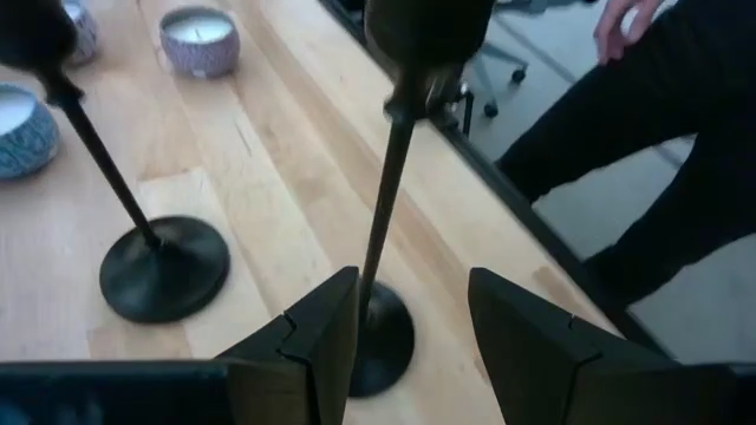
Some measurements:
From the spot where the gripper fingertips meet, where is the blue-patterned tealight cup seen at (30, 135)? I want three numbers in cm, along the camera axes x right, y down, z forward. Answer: [-24.3, -7.3, 14.1]
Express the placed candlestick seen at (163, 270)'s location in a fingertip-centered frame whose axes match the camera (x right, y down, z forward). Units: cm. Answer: [-13.7, 1.3, 11.3]
